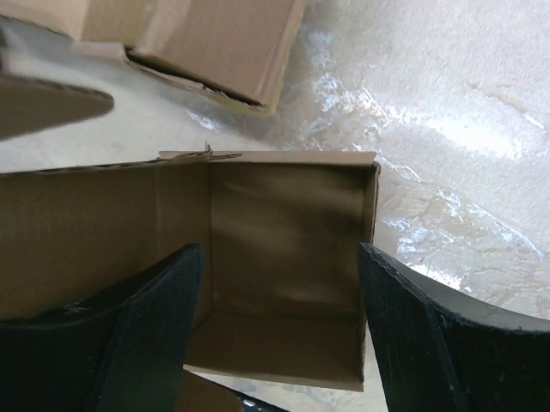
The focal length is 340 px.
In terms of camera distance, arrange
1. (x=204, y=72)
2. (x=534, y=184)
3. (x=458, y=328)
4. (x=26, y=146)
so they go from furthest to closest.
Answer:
(x=26, y=146) > (x=534, y=184) > (x=204, y=72) > (x=458, y=328)

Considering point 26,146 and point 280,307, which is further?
point 26,146

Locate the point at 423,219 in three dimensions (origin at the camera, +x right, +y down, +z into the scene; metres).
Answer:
(0.084, 0.005, 0.201)

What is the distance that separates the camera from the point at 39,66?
0.230 metres

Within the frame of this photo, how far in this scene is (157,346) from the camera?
0.319 feet

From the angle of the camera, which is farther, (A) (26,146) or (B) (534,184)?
(A) (26,146)

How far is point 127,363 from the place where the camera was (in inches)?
3.09

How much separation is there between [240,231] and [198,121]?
7.5cm

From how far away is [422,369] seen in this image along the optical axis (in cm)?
8.1

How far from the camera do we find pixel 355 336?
19.9cm

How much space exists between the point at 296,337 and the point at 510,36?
205mm

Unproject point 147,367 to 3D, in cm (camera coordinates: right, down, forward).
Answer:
(-3.6, 4.2, 9.0)

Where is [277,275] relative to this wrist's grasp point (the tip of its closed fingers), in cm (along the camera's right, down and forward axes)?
(-0.2, 2.4, 6.9)

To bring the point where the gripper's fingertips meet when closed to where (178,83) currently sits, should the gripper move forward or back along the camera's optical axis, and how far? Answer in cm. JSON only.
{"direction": "back", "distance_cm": 2.9}

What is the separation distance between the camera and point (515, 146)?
186 mm

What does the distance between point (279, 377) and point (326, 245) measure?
0.261 feet

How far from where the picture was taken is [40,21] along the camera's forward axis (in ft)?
0.606

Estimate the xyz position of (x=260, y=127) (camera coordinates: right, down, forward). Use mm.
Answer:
(-13, -52, 209)

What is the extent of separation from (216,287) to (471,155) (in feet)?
0.578

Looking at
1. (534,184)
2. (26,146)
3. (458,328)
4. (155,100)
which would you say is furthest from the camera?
(26,146)

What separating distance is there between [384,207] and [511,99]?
0.089 metres

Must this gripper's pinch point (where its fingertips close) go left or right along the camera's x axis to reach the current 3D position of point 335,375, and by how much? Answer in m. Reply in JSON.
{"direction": "right", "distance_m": 0.029}

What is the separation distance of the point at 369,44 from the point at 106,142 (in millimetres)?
181

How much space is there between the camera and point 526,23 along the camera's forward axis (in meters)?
0.176

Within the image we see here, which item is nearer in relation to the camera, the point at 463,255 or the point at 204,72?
the point at 204,72

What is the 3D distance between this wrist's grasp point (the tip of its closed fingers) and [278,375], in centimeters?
7.1

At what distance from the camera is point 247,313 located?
226mm
